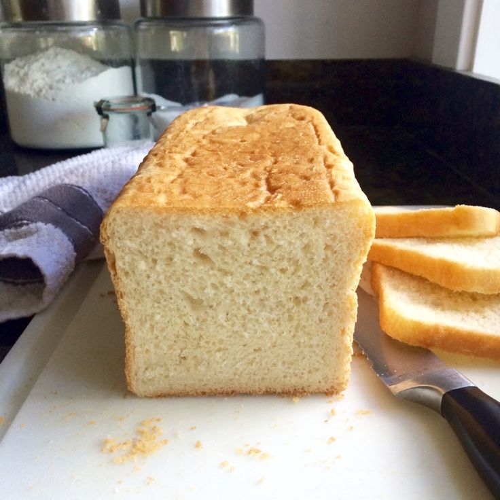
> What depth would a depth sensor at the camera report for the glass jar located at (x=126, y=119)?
72.5 cm
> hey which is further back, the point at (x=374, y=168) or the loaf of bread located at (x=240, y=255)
the point at (x=374, y=168)
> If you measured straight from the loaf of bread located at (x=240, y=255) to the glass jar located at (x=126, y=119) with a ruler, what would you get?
34.9 cm
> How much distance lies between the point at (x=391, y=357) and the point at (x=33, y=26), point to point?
48.2 cm
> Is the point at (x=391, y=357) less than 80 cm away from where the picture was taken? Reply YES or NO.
YES
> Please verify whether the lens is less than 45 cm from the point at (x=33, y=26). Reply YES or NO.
NO
